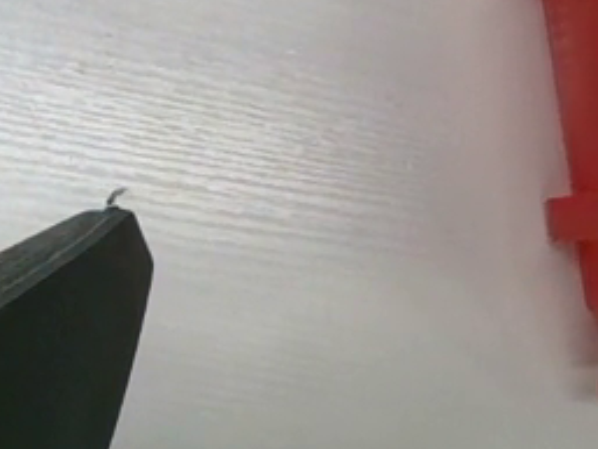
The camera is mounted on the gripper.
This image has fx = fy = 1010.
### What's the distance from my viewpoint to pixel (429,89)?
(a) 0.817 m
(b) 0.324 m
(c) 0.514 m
(b) 0.324 m

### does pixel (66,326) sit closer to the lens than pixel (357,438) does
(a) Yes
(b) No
(a) Yes

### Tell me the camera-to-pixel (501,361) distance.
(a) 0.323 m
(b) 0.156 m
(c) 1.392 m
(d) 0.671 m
(a) 0.323 m

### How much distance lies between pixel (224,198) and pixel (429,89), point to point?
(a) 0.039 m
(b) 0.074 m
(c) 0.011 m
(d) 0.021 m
(b) 0.074 m

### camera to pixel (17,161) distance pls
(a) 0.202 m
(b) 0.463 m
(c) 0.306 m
(c) 0.306 m

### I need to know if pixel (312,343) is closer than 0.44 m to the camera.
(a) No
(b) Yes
(b) Yes

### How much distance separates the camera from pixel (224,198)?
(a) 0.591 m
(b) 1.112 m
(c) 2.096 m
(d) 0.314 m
(d) 0.314 m

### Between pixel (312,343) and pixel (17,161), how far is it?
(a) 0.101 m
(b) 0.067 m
(a) 0.101 m

